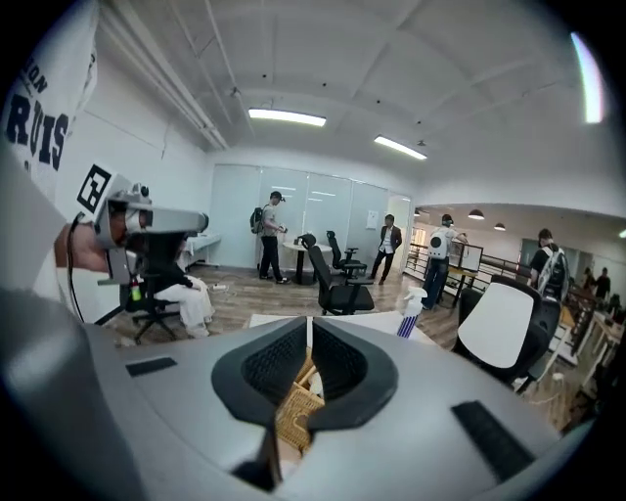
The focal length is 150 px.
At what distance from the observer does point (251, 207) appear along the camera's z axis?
3.16 meters

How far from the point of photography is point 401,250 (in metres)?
4.19

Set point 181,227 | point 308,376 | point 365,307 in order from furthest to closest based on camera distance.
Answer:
point 365,307, point 308,376, point 181,227

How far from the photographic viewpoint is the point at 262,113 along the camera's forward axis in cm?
179.9

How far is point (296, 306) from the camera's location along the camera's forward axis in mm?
2116

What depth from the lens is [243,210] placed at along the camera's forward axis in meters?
3.14

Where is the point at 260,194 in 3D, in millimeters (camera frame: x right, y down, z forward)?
(-1108, -1195, 3136)

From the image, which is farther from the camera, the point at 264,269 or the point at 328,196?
the point at 328,196

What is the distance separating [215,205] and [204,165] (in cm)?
101.3

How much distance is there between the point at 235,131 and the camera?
8.894 ft

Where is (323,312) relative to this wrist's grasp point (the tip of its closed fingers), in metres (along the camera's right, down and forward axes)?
(0.190, 0.850, 1.836)

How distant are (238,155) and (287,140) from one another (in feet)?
3.85

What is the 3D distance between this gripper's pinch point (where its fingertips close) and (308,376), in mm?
325

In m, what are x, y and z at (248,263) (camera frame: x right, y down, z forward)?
(-1.456, 0.391, 3.374)

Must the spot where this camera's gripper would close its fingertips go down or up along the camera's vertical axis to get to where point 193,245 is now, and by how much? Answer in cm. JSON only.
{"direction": "up", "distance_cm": 8.8}

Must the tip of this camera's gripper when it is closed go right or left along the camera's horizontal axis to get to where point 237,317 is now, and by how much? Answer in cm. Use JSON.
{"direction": "left", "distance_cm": 90.2}

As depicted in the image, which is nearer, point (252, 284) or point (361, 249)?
point (252, 284)

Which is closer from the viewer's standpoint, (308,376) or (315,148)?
(308,376)

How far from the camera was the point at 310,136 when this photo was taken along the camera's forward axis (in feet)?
9.96

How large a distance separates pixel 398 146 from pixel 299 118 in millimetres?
1822

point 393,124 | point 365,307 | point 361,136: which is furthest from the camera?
point 361,136

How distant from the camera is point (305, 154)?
3.12 meters

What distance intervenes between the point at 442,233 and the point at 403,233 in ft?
7.57

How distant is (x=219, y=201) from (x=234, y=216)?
51.2 cm

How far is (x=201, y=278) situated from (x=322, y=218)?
2.88m

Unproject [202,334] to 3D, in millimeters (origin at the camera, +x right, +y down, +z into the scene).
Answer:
(-1068, 868, 1163)

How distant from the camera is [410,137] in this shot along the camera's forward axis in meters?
2.66
